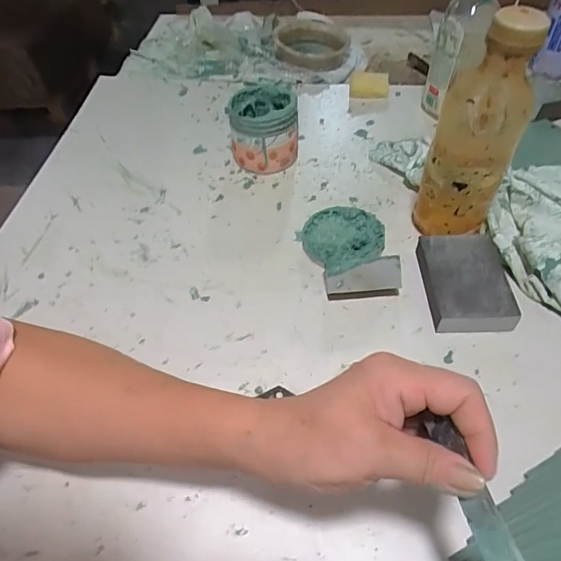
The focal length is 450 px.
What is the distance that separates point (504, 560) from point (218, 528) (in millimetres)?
187

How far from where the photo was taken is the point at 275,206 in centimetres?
52.2

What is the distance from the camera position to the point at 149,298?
0.445 m

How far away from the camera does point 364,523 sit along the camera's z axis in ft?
1.023

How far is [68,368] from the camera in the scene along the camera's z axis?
0.282m

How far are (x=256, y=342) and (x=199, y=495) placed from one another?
132 millimetres

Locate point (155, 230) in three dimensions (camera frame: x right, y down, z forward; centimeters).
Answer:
(-13.8, -5.5, 49.9)

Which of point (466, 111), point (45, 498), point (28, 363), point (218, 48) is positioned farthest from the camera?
point (218, 48)

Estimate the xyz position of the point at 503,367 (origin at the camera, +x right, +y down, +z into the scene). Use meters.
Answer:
(0.188, 0.073, 0.381)

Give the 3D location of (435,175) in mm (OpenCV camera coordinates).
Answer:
(144, -98, 422)

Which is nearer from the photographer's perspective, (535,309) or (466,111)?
(466,111)

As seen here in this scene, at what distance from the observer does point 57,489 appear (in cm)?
33.3

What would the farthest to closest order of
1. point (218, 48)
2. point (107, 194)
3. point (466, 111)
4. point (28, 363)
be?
point (218, 48) > point (107, 194) > point (466, 111) > point (28, 363)

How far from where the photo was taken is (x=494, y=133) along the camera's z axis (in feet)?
1.196

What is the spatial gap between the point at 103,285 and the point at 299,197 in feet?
0.777

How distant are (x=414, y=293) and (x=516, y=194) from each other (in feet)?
0.508

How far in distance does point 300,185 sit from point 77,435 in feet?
1.205

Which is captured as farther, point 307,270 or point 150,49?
point 150,49

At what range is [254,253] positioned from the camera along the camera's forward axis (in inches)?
18.58

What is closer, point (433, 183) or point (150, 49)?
point (433, 183)

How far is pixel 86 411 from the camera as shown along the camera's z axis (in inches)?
10.95

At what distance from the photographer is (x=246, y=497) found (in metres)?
0.325

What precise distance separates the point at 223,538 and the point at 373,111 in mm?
561
